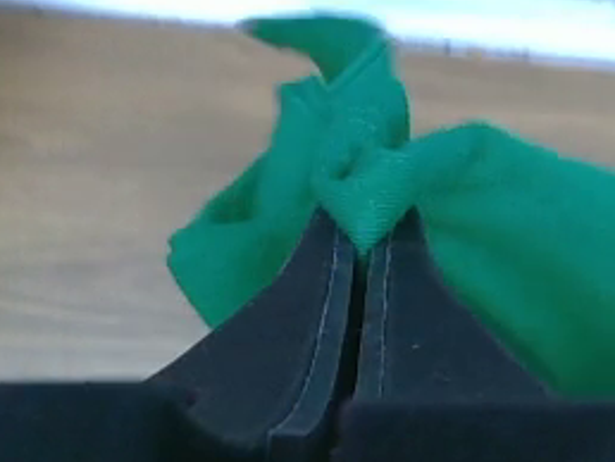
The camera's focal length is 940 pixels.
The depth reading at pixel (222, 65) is 502 millimetres.
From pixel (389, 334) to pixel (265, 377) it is 15 millimetres.
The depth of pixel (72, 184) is 485 millimetres.
